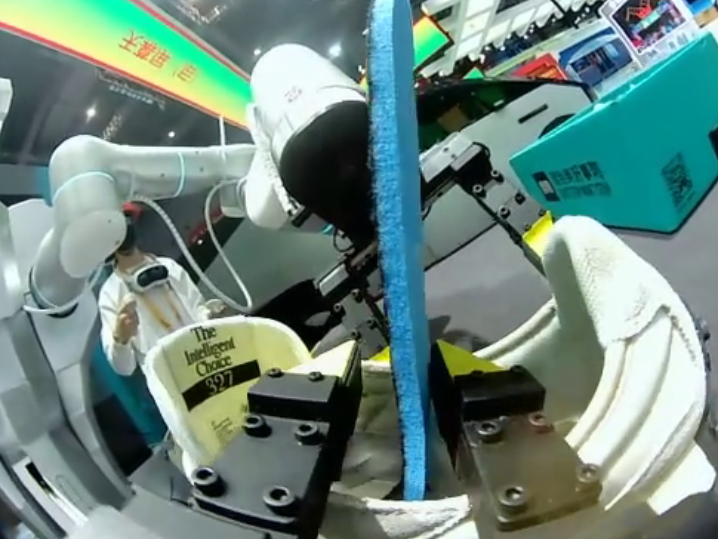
| the spot at [520, 2] farther than the insole at [393, 156] by | 469cm |
| distance the insole at [393, 156] to the spot at [520, 2] | 877cm |
| nearer item, the spot at [563, 64] vs the spot at [444, 240] | The spot at [444, 240] |
| the spot at [517, 40] depth (from camera) | 517cm |
| the spot at [385, 138] range from camera | 7cm |
| the spot at [456, 27] depth from viewpoint | 534cm |
| Euclidean the spot at [517, 40]–the spot at [456, 27] | 151cm |
